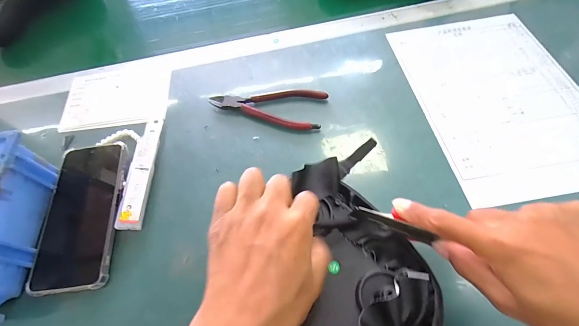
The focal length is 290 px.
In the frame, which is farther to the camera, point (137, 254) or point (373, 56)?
point (373, 56)

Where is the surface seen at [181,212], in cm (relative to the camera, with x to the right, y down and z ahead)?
(-12.4, 5.7, 33.3)

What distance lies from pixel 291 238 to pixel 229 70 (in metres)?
0.338

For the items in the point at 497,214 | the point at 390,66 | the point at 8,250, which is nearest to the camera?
the point at 497,214

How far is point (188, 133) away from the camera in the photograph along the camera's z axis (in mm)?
386

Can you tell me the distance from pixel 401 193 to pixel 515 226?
157mm

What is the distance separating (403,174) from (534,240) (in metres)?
0.177

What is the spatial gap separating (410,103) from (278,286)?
317 millimetres

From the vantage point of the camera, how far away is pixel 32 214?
31.5 cm

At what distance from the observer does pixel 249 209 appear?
19.7cm

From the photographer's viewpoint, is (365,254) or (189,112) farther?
(189,112)

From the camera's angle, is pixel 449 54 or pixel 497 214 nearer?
pixel 497 214

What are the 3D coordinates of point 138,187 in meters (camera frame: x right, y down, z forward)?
(-0.174, 0.029, 0.334)

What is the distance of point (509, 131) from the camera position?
1.163 feet

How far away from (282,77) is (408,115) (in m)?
0.182

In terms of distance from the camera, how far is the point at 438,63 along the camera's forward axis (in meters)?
0.423

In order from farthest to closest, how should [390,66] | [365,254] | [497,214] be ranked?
[390,66]
[365,254]
[497,214]

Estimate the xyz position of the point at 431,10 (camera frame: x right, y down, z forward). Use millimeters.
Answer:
(237, -254, 483)

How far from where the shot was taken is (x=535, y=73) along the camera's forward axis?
39.9 centimetres

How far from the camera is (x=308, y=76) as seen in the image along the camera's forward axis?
0.418 metres

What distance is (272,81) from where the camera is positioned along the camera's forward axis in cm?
41.7

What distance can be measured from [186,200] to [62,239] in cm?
16.0

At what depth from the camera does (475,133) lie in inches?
14.15
